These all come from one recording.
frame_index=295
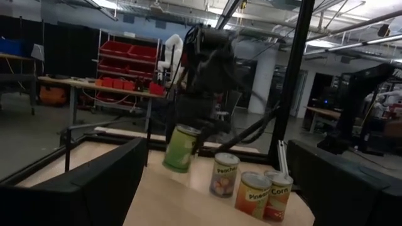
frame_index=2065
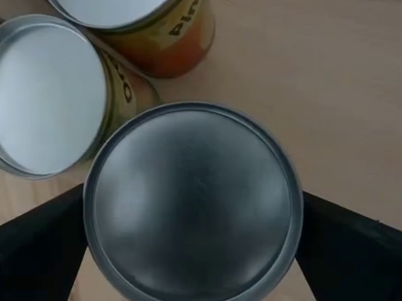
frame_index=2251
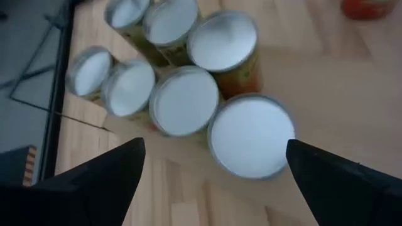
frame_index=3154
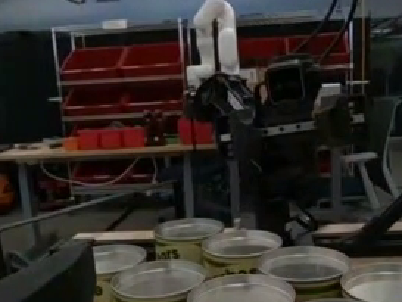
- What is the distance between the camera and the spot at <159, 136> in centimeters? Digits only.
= 317
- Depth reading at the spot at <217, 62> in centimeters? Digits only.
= 253
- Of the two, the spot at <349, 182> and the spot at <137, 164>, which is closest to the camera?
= spot at <349, 182>
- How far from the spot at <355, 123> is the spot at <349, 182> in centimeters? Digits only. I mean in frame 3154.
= 263
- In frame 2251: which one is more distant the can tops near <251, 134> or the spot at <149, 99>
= spot at <149, 99>
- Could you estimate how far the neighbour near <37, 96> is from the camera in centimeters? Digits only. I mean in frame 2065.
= 11
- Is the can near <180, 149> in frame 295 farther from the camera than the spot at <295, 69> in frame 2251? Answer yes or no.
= yes
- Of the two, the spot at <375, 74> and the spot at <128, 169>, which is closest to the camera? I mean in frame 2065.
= spot at <128, 169>
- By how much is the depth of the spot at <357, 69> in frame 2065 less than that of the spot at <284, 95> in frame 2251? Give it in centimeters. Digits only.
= 6
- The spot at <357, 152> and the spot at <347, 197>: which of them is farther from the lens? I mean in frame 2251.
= spot at <357, 152>
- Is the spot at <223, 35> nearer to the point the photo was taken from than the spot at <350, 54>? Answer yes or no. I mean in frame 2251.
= yes
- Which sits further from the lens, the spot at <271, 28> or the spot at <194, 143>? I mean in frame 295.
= spot at <271, 28>
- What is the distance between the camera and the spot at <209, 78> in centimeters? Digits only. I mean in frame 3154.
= 88
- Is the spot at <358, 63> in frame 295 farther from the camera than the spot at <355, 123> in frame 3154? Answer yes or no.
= yes
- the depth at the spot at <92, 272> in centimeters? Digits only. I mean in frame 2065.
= 25
